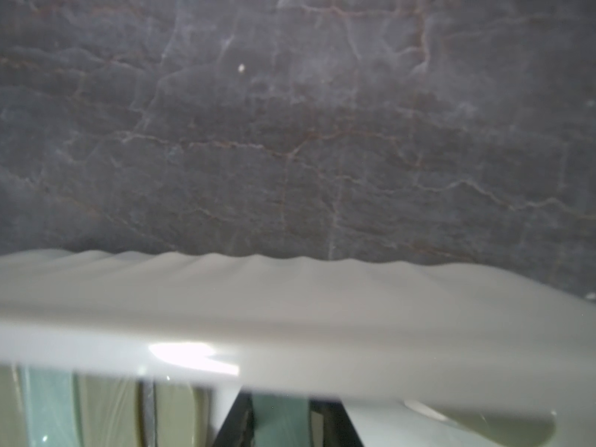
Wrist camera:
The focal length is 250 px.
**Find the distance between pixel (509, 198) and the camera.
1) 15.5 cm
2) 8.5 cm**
2

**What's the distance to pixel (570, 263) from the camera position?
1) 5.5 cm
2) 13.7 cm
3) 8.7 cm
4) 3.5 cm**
3

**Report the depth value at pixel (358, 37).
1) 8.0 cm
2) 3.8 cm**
1

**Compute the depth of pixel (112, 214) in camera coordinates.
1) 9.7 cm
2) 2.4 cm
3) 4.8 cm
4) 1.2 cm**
1

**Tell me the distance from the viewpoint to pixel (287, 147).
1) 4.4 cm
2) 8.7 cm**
2

